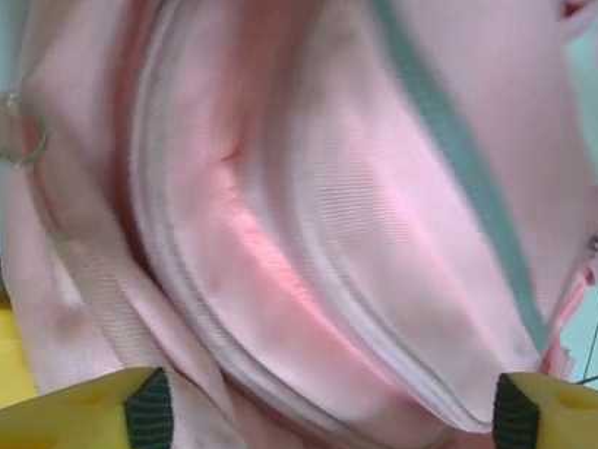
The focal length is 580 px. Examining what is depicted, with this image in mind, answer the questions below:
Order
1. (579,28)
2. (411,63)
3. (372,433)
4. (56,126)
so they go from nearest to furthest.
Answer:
(56,126), (411,63), (372,433), (579,28)

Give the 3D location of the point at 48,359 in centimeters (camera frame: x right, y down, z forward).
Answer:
(-6.4, 3.4, 15.2)

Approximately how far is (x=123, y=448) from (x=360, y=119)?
0.090 metres

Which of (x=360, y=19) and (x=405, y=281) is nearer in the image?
(x=360, y=19)

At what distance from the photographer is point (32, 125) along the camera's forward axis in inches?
4.55

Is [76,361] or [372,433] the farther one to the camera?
[372,433]

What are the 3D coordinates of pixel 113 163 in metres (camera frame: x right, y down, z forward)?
(-0.041, -0.014, 0.128)

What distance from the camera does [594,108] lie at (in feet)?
0.868

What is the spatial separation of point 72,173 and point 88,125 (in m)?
0.011

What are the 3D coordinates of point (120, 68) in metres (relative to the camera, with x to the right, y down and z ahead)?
(-0.039, -0.034, 0.125)

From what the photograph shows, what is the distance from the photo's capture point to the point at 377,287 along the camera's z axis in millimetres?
161

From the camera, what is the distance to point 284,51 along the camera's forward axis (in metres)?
0.130

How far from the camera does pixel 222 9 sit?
12.6 cm

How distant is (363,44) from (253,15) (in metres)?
0.026

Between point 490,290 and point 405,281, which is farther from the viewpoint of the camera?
point 490,290

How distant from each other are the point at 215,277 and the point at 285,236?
20 mm

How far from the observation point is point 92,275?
0.404ft

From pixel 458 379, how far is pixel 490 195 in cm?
6.5

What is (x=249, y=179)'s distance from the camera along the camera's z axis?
138mm

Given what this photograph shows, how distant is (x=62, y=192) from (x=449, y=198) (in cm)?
10.5

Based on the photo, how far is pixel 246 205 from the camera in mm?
141

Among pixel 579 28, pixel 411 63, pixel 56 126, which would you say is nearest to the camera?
pixel 56 126

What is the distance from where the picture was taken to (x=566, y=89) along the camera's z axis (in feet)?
0.759
